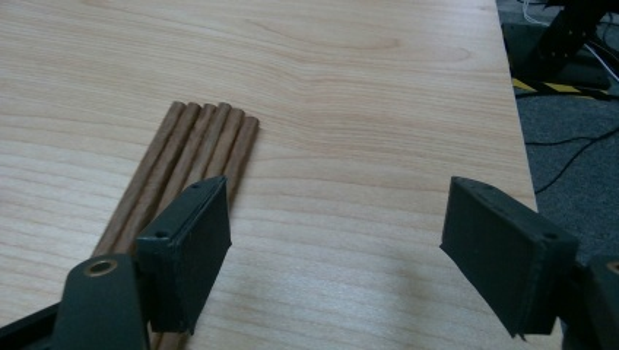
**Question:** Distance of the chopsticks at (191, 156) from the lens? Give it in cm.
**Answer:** 14.0 cm.

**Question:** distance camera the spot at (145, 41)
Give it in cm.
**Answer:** 19.2 cm.

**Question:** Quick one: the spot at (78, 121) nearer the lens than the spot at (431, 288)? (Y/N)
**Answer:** N.

